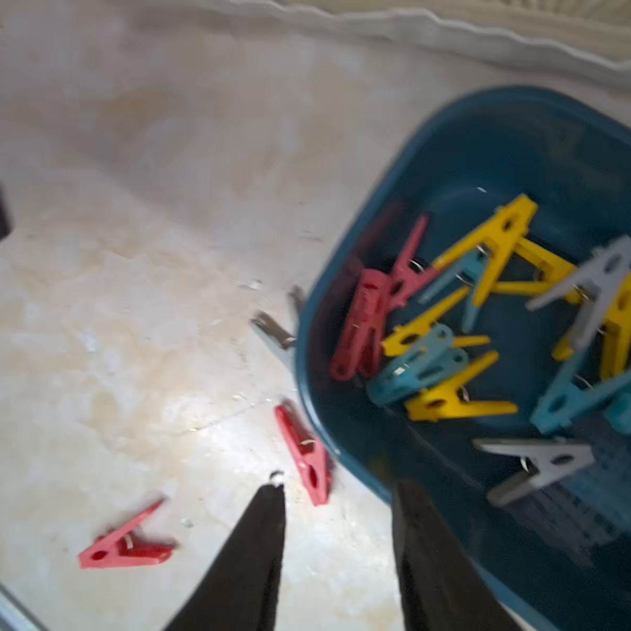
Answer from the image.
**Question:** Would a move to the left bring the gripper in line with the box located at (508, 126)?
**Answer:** no

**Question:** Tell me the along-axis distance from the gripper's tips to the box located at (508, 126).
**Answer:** 11.7 centimeters

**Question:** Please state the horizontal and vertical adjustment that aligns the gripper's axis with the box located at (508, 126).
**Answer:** right 7.8 centimeters; up 8.6 centimeters

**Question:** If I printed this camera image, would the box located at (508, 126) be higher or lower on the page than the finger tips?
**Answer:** higher

